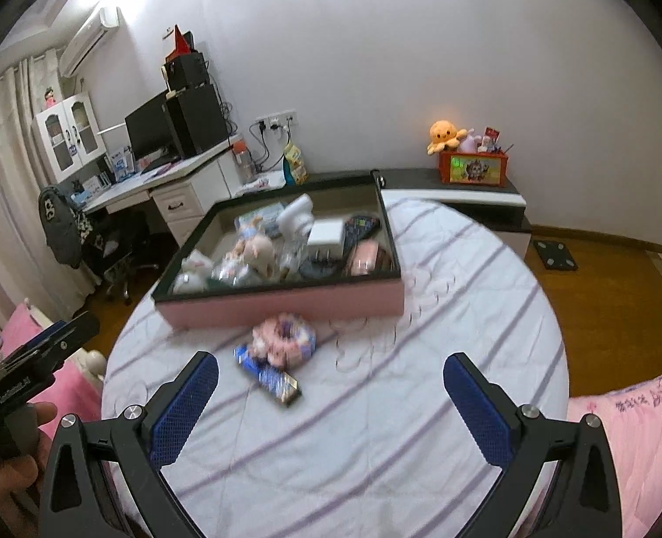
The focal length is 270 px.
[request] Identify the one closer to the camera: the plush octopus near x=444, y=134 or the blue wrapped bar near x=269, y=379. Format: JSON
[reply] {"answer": "blue wrapped bar"}
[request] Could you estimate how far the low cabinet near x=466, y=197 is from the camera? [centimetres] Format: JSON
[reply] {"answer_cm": 101.8}
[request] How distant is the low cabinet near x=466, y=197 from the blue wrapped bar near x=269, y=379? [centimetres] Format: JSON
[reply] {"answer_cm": 109.3}
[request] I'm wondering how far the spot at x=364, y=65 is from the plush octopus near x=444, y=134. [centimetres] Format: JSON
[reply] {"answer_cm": 51.8}
